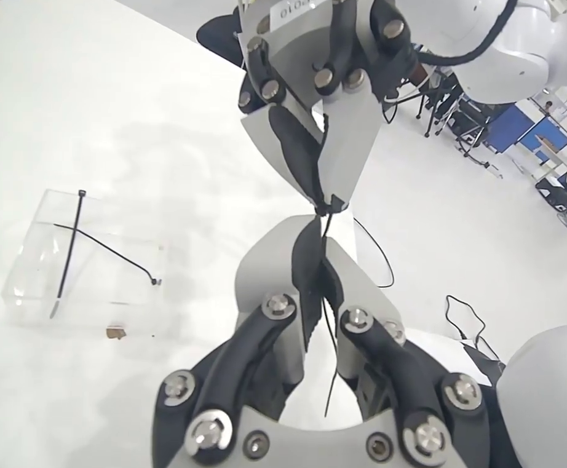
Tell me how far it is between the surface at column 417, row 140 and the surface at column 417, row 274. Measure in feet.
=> 6.2 ft.
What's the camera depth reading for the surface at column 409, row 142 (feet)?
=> 9.4 ft.
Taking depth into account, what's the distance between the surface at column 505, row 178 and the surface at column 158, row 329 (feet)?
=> 15.1 ft.
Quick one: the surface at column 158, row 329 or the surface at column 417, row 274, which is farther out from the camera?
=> The surface at column 417, row 274.
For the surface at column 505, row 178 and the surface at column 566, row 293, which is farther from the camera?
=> The surface at column 505, row 178.
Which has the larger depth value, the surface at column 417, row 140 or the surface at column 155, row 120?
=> The surface at column 417, row 140.
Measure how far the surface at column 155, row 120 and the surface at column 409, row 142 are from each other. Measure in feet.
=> 9.7 ft.
